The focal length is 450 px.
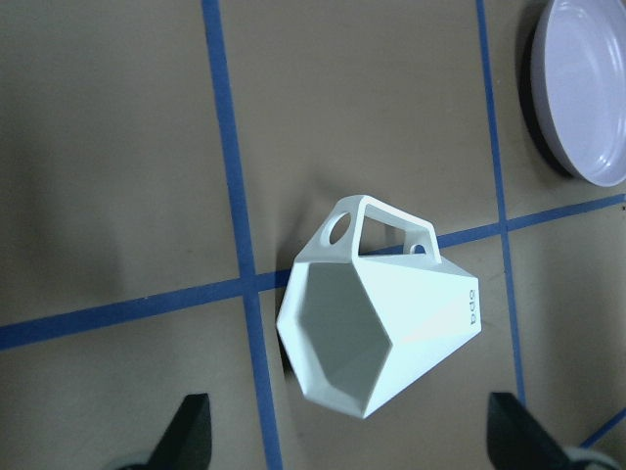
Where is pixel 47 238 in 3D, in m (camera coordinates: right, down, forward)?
(-0.120, 0.002, 0.201)

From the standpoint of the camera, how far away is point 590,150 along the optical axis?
45.7 cm

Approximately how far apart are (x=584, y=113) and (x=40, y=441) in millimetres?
514

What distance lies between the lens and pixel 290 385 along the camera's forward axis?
0.268 meters

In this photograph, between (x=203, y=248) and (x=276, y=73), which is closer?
(x=203, y=248)

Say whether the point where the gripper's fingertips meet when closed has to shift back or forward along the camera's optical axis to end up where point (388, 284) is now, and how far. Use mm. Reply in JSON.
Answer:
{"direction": "forward", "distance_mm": 62}

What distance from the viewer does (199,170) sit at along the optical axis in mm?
240

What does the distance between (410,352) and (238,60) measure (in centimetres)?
18.1

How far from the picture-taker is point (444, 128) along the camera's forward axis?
1.137 ft

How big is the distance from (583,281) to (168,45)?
0.439m

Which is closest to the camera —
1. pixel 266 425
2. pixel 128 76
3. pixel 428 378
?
pixel 128 76

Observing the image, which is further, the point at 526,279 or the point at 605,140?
the point at 605,140

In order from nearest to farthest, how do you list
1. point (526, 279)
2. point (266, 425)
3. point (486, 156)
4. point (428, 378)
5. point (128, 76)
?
point (128, 76) < point (266, 425) < point (428, 378) < point (486, 156) < point (526, 279)

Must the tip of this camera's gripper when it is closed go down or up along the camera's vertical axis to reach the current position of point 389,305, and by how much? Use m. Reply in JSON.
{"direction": "up", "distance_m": 0.024}

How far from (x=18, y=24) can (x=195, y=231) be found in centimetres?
11.9

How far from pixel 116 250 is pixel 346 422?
0.583 ft

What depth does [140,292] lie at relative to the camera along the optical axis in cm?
22.2

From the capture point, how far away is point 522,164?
40.2 cm

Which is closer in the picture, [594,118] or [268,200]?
[268,200]

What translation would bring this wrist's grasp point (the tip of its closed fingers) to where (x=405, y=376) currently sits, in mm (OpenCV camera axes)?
(32, 13, 66)

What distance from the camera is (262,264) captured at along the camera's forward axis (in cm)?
25.9

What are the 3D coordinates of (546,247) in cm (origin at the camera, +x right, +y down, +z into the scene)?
(21.4, 1.2, 42.2)

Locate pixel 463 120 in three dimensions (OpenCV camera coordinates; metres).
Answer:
(0.116, -0.090, 0.359)

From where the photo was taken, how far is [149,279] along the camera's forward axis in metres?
0.225

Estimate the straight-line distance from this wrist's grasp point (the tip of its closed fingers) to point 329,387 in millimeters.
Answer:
81

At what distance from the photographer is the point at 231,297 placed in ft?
0.815

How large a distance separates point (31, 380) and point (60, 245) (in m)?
0.060
